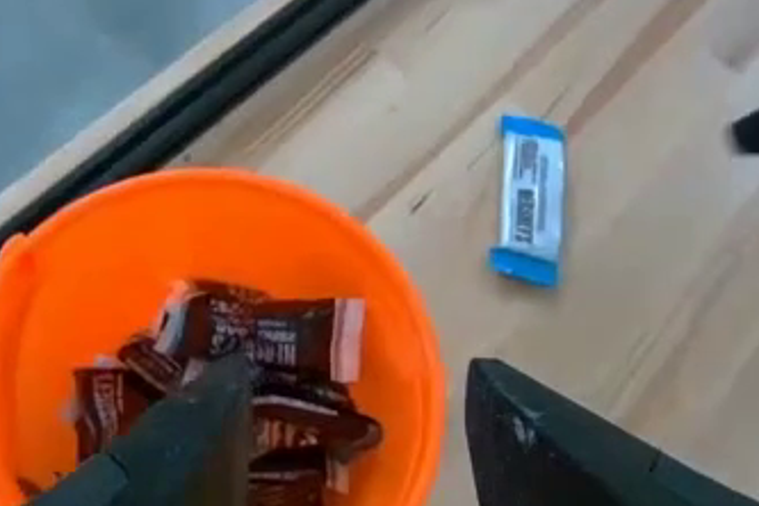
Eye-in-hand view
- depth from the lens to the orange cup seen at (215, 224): 26.7 centimetres
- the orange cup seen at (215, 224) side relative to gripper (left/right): Left
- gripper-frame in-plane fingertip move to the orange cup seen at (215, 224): Left: 4.1 centimetres; down: 2.1 centimetres
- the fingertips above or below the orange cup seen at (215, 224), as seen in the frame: Below
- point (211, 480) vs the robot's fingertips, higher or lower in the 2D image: Lower
